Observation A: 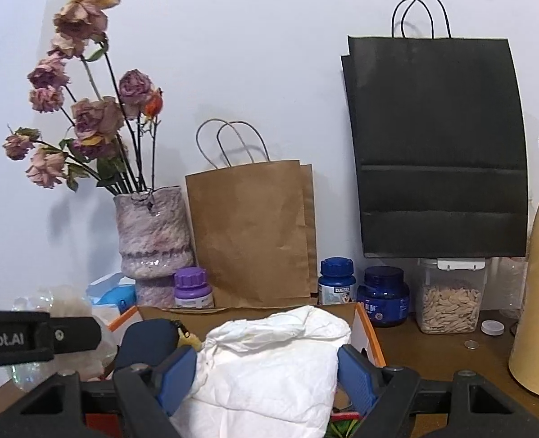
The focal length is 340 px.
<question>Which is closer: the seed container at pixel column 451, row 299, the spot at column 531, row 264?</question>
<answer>The spot at column 531, row 264 is in front.</answer>
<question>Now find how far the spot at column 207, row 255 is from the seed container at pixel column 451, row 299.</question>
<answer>About 40.3 centimeters apart.</answer>
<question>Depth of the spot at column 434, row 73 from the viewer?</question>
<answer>That's 40.2 centimeters.</answer>
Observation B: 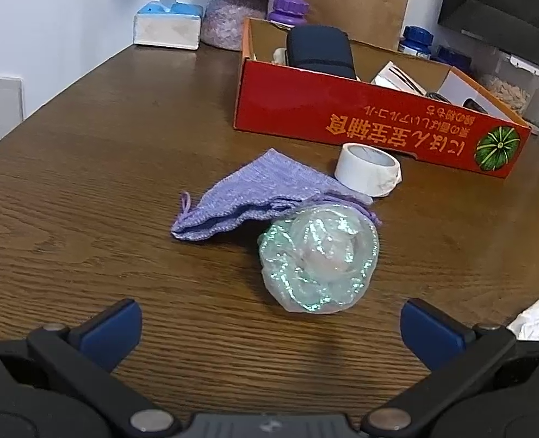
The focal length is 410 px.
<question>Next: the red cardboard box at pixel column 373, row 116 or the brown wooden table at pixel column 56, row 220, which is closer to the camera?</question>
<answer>The closer one is the brown wooden table.</answer>
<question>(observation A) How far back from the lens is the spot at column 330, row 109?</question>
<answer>54.6 centimeters.</answer>
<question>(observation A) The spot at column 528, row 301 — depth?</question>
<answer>That's 29.0 centimeters.</answer>
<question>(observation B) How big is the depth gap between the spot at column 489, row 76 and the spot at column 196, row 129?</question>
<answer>Roughly 24.4 centimeters farther from the camera.</answer>
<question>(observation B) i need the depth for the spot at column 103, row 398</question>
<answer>Somewhere near 6.5 centimeters.</answer>
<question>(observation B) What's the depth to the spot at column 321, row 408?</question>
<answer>Close to 17.1 centimeters.</answer>
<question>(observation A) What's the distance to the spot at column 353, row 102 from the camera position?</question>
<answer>Its depth is about 45.5 centimeters.</answer>
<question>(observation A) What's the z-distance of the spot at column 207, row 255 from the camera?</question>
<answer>56.8 centimeters, roughly.</answer>
